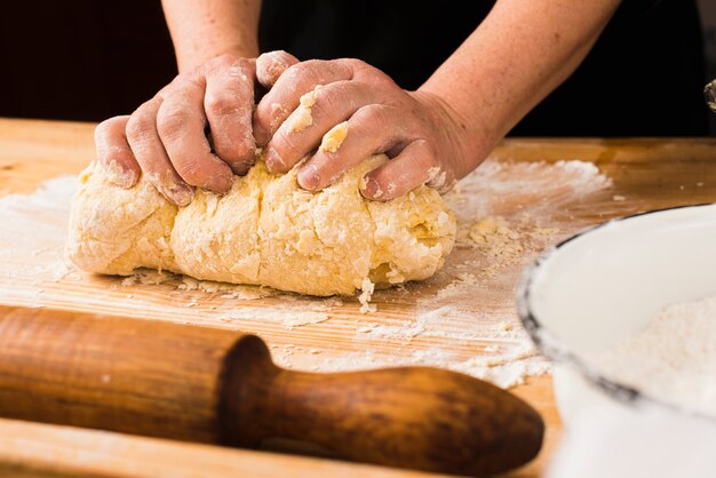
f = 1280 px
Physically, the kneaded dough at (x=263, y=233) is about 23.5 cm in length.
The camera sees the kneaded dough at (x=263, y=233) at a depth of 78.3 cm.
